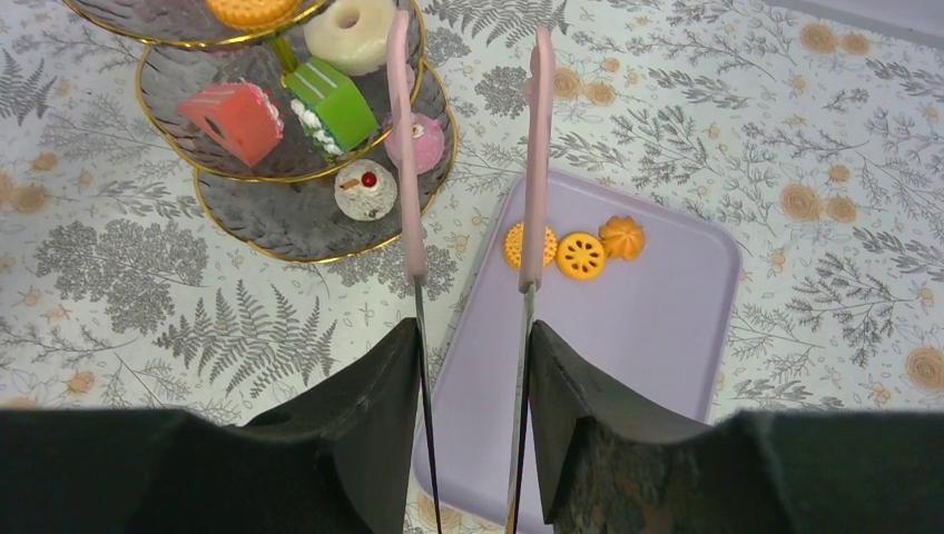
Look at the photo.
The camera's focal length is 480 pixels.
1. What does the pink cake at (230, 110) measure across? (Unit: cm)
5.8
2. Estimate the camera's range to the pink cake at (230, 110). (Unit: cm)
30.0
